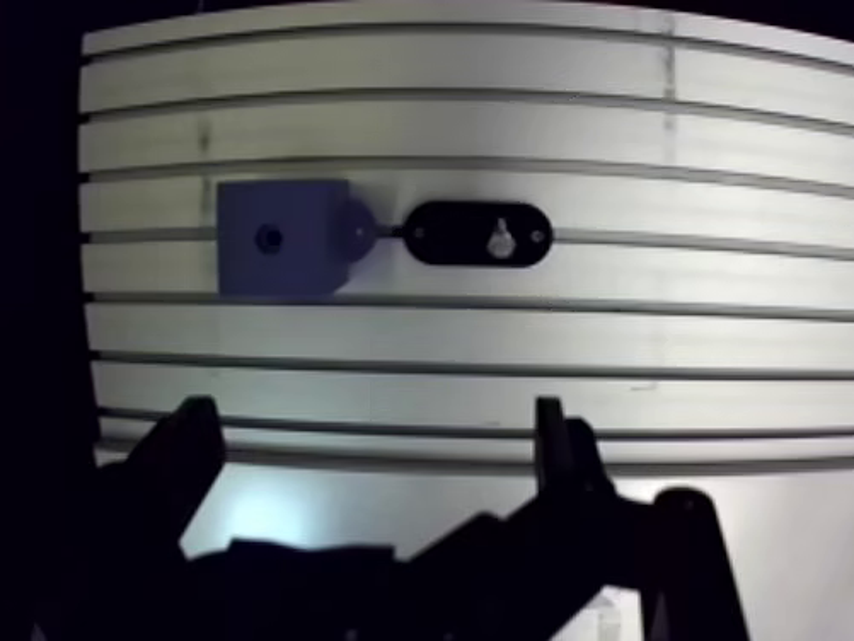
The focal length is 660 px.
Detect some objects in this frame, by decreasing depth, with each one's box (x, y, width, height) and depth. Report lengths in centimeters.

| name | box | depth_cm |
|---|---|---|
| black oval plate | [402, 201, 152, 67] | 45.2 |
| purple plastic block | [216, 181, 161, 119] | 40.7 |

